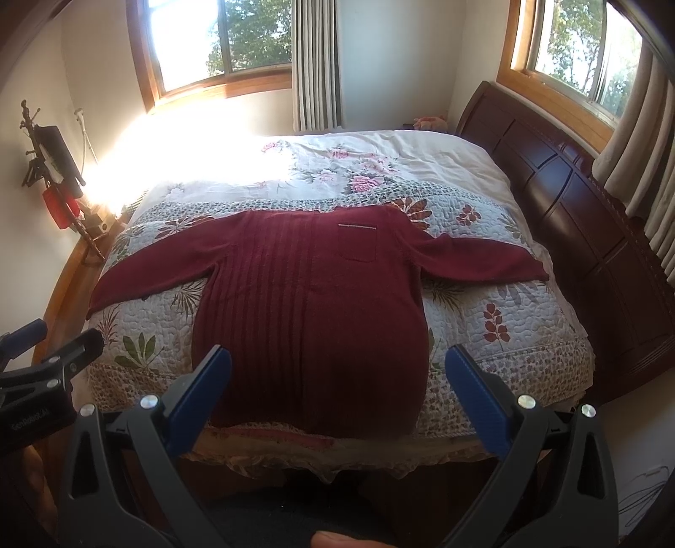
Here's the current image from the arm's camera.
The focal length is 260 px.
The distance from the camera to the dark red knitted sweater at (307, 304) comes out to 456 millimeters.
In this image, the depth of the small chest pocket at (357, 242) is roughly 551 millimeters.
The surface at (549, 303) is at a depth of 491 millimeters.
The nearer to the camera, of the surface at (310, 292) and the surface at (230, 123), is the surface at (310, 292).
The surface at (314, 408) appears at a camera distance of 417 millimeters.
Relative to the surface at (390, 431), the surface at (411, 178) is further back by 604 millimeters.
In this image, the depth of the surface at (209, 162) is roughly 1301 millimeters.
